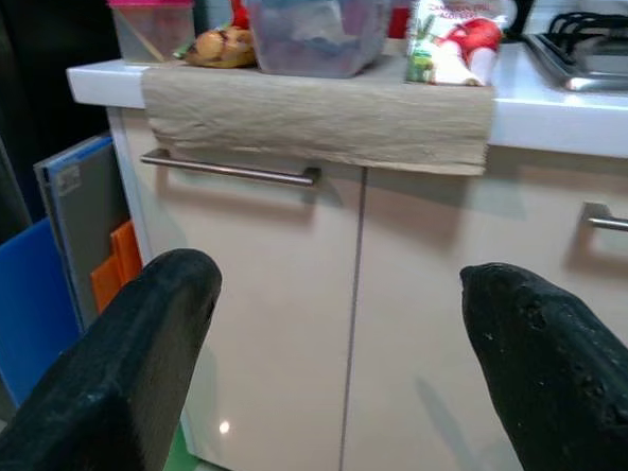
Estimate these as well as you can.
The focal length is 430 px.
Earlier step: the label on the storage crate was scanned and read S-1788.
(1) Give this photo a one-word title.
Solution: Kitchen
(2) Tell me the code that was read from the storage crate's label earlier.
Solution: The code read from the crate's label was S-1788.
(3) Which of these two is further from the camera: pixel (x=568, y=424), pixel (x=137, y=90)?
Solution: pixel (x=137, y=90)
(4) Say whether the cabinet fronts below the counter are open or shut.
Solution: The cabinet fronts are shut.
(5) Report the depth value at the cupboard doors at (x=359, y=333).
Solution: 52.2 cm
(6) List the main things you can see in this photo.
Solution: There are pale cabinets with metal handles, a white counter with a wood-patterned mat, plastic containers, a printed packet, flat panels at the left and two dark gripper fingers.
